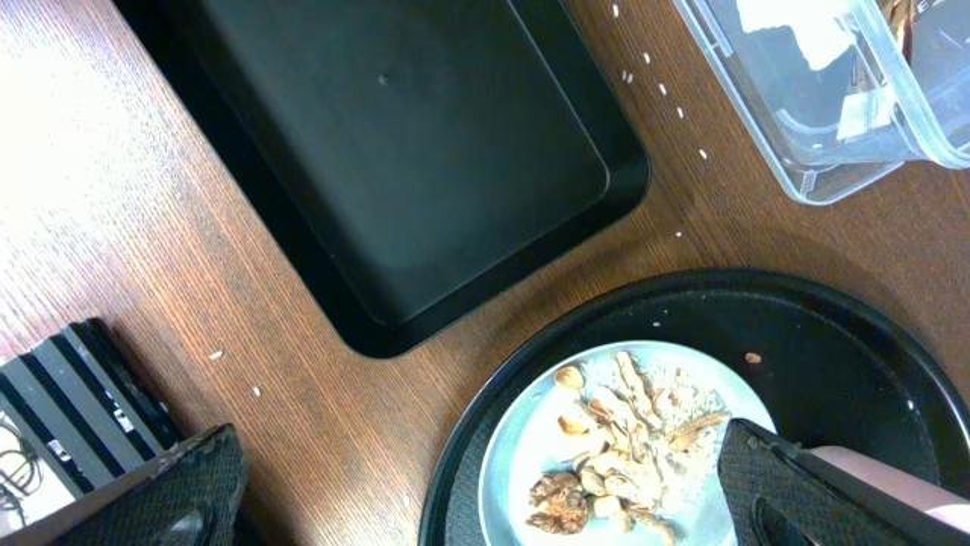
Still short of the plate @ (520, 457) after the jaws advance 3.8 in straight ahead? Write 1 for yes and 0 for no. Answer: 1
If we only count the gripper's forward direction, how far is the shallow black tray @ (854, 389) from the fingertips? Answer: 7.1 in.
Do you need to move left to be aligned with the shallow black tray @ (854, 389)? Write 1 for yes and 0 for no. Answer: 0
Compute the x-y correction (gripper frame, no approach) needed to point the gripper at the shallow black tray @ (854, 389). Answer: Right: 9.4 in and down: 5.3 in.
